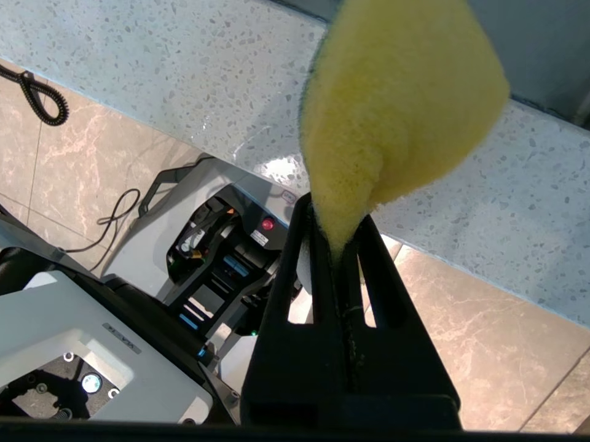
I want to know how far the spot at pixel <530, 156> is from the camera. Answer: around 22.1cm
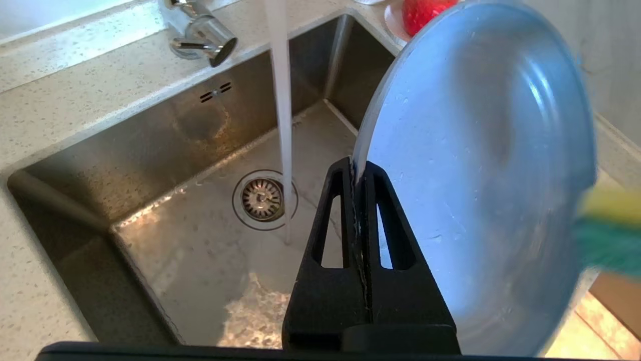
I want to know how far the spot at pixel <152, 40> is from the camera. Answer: around 43.5cm
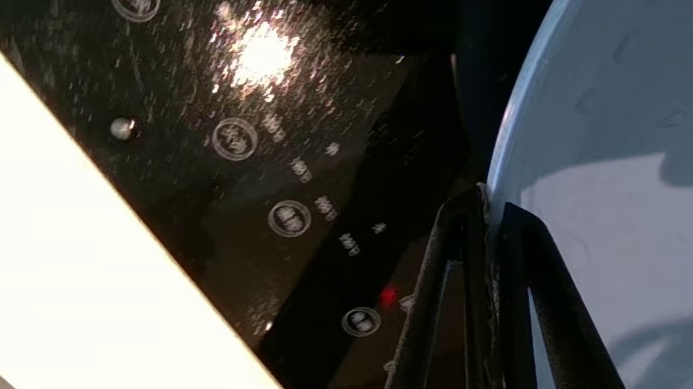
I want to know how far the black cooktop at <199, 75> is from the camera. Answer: around 18.9cm
